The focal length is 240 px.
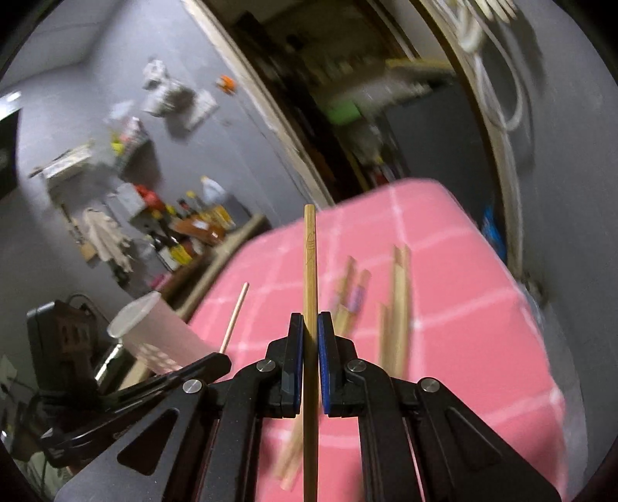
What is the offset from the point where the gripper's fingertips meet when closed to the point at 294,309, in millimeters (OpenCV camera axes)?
(-17, 28, 167)

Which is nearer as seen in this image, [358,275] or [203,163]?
[358,275]

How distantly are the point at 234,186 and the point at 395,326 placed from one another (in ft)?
2.78

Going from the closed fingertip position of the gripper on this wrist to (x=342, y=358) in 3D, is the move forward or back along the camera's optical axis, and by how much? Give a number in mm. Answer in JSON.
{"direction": "back", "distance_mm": 45}

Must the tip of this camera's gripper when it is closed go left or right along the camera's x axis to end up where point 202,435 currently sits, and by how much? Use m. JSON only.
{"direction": "left", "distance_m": 0.032}

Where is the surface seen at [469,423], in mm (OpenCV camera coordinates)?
(47, 48, 44)

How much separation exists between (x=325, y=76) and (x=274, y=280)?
1.92 meters

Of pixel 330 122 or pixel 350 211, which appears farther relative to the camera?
pixel 330 122

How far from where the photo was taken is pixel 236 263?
20.78 inches

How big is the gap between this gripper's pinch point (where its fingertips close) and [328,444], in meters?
0.10

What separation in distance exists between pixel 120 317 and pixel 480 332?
47.6 centimetres

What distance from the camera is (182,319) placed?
1.624ft

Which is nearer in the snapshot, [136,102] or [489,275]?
[489,275]

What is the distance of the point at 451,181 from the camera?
97.2 cm

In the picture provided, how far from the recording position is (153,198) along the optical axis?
939mm

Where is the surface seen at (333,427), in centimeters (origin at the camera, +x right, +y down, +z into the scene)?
(2.0, 12.8, 14.6)

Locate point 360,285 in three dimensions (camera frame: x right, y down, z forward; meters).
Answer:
(0.061, 0.032, 0.267)

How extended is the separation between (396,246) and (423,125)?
93.2cm

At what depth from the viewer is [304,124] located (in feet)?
4.55

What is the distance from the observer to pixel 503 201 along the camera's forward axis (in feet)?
2.26

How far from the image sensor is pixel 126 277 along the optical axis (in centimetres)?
78.5

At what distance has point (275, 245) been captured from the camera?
483mm

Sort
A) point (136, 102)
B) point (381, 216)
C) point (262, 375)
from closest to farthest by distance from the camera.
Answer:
point (262, 375), point (381, 216), point (136, 102)

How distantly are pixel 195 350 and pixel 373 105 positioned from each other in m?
1.26

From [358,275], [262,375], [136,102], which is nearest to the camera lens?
[262,375]

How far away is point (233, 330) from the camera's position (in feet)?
1.06

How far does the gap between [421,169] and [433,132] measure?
0.648 ft
